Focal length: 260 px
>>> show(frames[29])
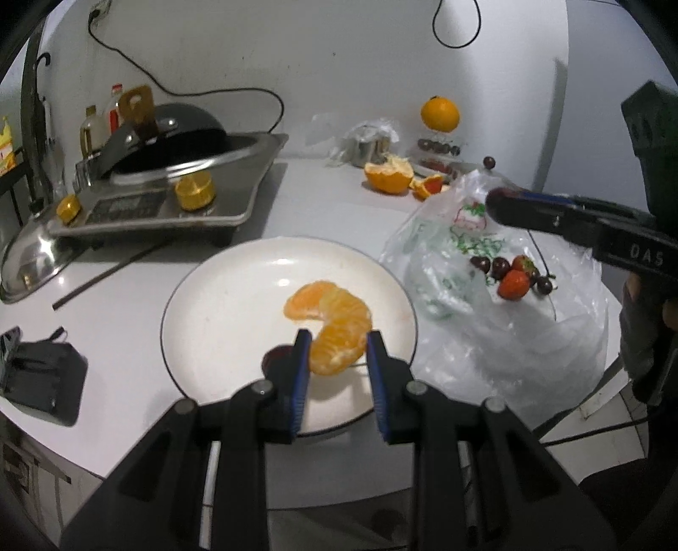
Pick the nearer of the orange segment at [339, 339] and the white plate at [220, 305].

the orange segment

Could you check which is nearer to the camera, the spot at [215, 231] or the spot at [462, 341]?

the spot at [462, 341]

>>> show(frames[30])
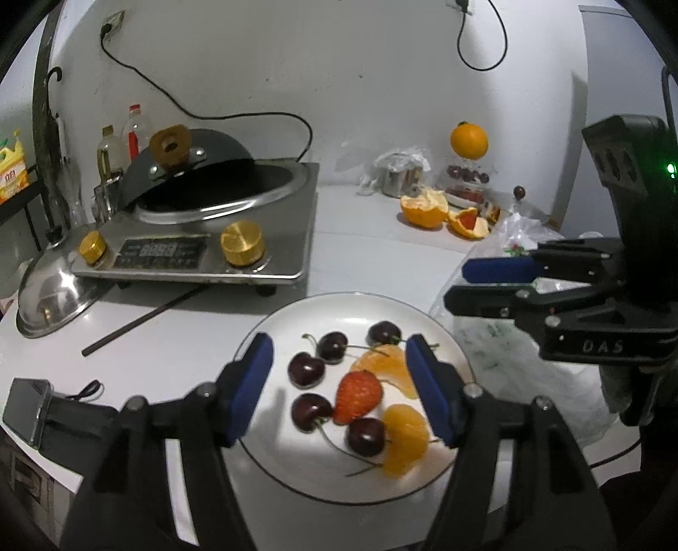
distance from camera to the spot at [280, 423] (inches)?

~6.4 inches

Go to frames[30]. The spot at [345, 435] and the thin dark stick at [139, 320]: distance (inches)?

~10.1 inches

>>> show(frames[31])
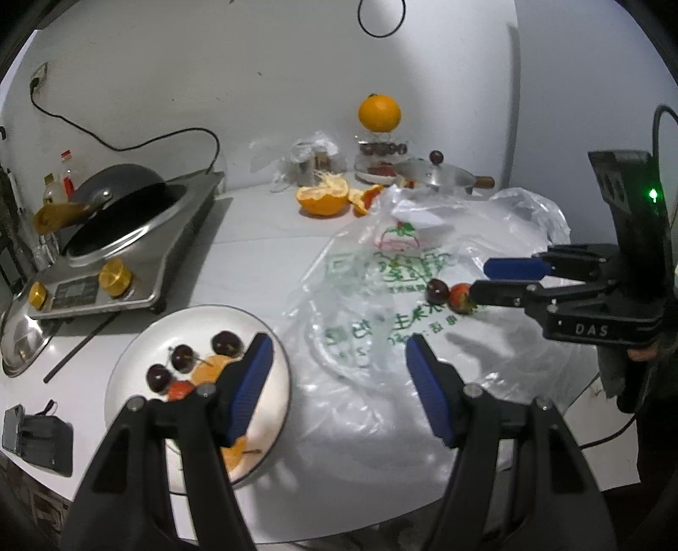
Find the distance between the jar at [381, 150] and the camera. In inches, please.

~21.2 inches

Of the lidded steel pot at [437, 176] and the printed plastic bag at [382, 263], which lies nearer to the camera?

the printed plastic bag

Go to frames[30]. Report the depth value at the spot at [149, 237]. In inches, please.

~9.6 inches

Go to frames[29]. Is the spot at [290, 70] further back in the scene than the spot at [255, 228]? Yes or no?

yes

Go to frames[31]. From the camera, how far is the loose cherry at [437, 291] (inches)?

~10.5 inches

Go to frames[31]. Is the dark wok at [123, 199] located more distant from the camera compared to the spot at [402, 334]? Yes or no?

yes

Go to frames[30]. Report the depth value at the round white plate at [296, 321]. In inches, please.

~9.0 inches

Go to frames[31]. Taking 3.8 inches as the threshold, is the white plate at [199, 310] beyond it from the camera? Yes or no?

yes

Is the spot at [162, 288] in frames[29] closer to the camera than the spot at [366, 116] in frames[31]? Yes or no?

yes

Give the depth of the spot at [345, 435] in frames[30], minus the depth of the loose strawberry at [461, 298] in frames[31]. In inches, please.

-3.7 inches

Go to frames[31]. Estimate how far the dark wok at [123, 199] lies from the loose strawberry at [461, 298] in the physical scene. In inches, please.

~21.0 inches

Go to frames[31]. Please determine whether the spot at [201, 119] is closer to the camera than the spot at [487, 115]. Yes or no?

yes

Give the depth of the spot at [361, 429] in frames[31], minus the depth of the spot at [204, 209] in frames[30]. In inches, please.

-3.8 inches

